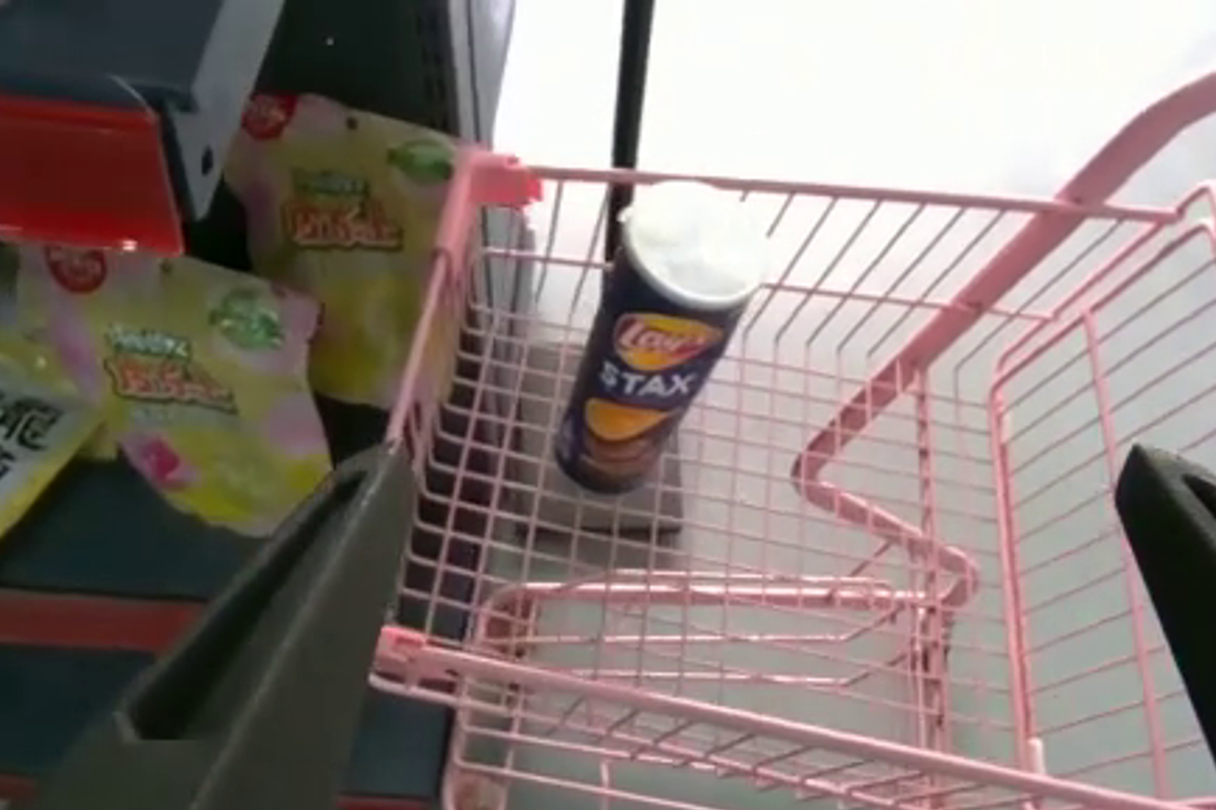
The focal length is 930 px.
The can located at x=685, y=276: how wide? Use inches. Tell me briefly. Maybe 2.5 inches.
Work out how far the can located at x=685, y=276 is from the camera's viewpoint. Use inches. Tell me briefly. Maybe 16.2 inches.
